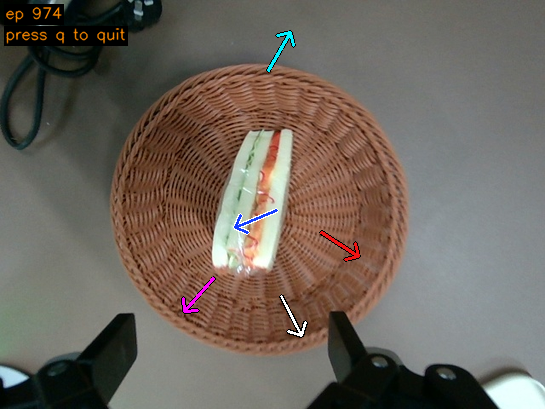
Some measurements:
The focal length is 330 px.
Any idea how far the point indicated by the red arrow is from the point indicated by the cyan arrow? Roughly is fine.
244 millimetres

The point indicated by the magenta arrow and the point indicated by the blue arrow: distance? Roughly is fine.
151 millimetres

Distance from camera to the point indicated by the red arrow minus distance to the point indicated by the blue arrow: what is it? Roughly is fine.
93 millimetres

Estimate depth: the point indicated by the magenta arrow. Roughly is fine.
359 millimetres

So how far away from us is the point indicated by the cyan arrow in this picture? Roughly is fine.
335 millimetres

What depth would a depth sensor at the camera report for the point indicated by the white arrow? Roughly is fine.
351 millimetres

